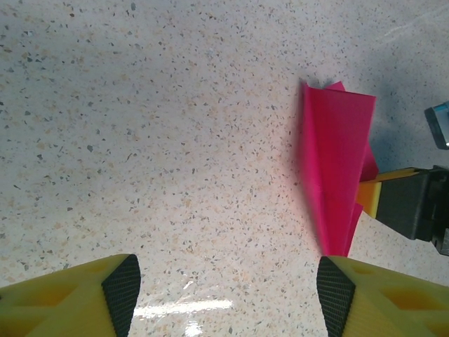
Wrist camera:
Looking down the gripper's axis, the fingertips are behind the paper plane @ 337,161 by 16.2 cm.
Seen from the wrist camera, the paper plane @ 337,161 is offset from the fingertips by 10.1 cm to the right.
